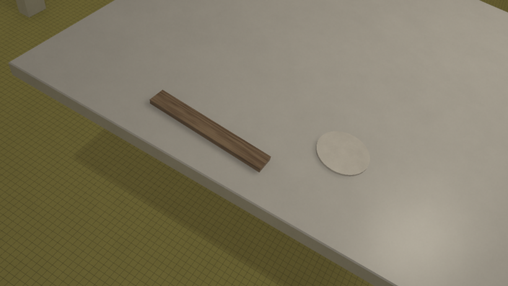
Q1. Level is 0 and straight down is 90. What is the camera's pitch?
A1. 49°

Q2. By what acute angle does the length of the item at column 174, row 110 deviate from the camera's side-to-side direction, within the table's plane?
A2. 33°

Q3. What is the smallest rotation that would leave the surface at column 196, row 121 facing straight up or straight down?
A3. 0°

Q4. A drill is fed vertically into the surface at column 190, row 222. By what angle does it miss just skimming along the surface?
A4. 90°

